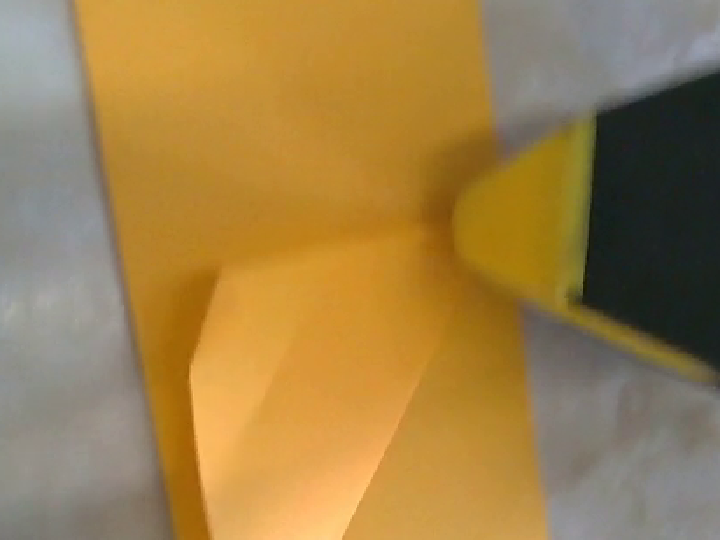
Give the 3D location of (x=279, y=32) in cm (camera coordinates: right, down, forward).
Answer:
(-1.6, -4.9, 14.9)

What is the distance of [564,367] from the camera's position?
0.627 feet

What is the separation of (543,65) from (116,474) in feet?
0.490

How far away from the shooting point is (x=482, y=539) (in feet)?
0.559

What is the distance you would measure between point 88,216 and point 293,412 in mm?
55

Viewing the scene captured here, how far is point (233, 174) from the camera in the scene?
141 mm

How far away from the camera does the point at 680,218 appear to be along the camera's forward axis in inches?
4.66

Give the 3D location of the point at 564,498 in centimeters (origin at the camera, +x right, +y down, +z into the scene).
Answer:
(5.8, 6.5, 18.8)

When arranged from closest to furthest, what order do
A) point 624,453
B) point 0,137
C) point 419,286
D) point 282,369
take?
point 0,137 → point 282,369 → point 419,286 → point 624,453

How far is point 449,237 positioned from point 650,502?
116mm

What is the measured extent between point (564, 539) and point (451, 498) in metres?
0.046

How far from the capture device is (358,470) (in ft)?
0.498

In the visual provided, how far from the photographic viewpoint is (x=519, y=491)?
17.9 cm

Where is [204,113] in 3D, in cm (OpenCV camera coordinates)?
(-3.0, -3.0, 13.9)

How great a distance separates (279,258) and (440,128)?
0.055 meters

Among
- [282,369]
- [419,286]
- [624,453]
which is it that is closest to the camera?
[282,369]

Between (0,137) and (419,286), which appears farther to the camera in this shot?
(419,286)

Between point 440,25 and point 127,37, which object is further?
point 440,25

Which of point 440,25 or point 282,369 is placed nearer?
point 282,369

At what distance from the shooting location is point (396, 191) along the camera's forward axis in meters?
0.163

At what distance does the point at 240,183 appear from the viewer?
5.58 inches

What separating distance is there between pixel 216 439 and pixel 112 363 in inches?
0.97

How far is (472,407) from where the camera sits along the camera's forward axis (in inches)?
6.74
